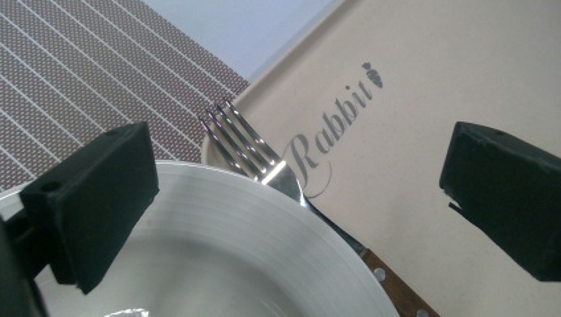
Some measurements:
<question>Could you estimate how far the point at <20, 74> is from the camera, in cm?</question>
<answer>about 15.9 centimetres</answer>
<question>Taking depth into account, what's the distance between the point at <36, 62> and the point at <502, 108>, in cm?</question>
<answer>about 29.2 centimetres</answer>
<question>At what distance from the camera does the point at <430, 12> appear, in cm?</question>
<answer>about 21.1 centimetres</answer>
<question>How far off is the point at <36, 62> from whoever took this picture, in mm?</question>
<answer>about 163 millimetres</answer>
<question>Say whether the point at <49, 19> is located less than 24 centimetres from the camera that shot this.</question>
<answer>yep</answer>
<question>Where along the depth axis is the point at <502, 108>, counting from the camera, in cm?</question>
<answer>about 19.3 centimetres</answer>
